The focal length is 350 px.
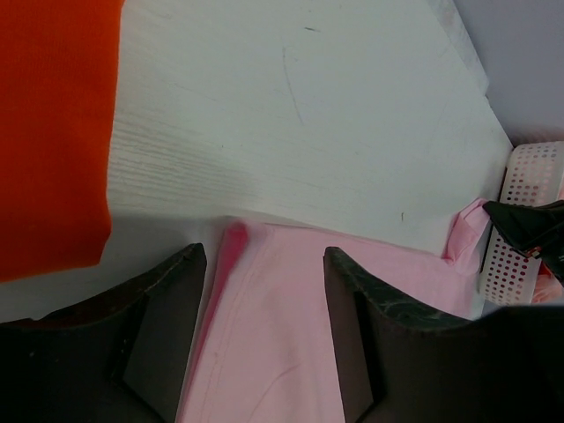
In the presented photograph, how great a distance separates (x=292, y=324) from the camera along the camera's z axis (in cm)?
22.0

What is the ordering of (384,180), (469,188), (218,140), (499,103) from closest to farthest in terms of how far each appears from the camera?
(218,140) → (384,180) → (469,188) → (499,103)

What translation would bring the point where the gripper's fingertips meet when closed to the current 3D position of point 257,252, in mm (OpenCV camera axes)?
(-4, 3, 33)

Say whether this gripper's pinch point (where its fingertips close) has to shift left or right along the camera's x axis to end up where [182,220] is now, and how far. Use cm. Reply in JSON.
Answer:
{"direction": "left", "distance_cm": 3.4}

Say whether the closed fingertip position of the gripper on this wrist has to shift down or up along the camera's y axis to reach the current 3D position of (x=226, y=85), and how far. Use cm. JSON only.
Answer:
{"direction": "up", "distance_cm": 7.2}

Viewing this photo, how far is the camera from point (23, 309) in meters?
0.108

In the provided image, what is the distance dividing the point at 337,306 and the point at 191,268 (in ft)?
0.179

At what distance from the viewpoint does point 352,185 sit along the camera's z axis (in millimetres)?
242

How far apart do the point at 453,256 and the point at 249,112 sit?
0.378 metres

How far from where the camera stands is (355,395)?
3.63 inches

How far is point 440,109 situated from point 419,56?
0.076m

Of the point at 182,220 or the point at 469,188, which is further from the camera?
the point at 469,188

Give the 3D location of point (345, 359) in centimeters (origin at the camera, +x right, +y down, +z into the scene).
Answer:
(2.1, 4.4, 10.4)

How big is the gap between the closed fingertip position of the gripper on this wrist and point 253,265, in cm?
3.4

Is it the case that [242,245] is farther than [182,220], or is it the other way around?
[242,245]

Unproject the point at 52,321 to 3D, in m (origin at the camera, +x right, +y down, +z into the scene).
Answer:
(-0.045, 0.021, 0.069)

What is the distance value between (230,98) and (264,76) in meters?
0.024

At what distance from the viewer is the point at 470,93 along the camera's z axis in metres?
0.396

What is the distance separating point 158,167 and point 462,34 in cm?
38.2

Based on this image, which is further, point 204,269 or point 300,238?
point 300,238

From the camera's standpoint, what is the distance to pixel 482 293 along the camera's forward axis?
0.655 m

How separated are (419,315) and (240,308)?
0.121 metres

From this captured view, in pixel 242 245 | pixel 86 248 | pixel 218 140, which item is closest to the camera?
pixel 86 248

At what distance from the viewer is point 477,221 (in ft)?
1.628

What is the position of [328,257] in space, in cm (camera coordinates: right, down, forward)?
(2.1, 1.7, 14.0)

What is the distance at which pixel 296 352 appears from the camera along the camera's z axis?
230mm

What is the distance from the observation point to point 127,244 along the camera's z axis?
0.424 feet
